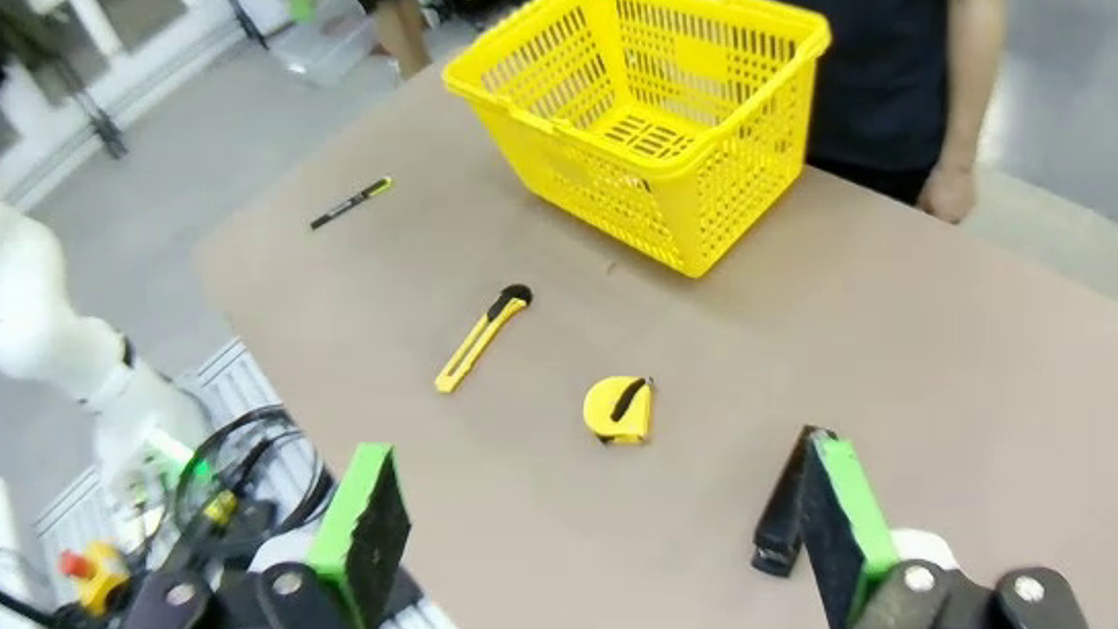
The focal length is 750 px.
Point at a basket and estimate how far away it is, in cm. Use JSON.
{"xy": [644, 103], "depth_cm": 95.9}
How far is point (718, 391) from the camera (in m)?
0.653
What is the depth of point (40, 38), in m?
3.229
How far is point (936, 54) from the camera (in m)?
0.838
